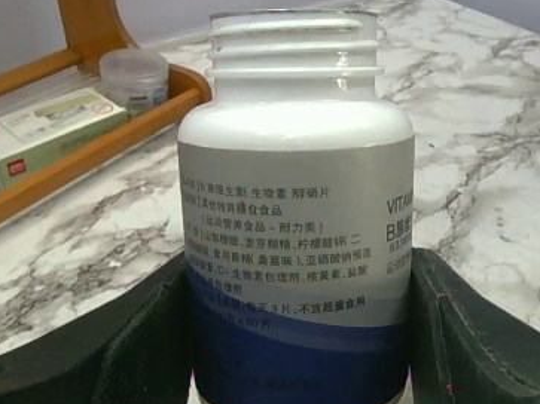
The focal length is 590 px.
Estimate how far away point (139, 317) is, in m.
0.098
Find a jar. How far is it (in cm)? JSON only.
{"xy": [134, 75], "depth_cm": 51.2}
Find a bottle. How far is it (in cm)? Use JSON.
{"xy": [295, 164], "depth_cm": 10.2}
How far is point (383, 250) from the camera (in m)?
0.112
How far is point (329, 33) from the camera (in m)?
0.107
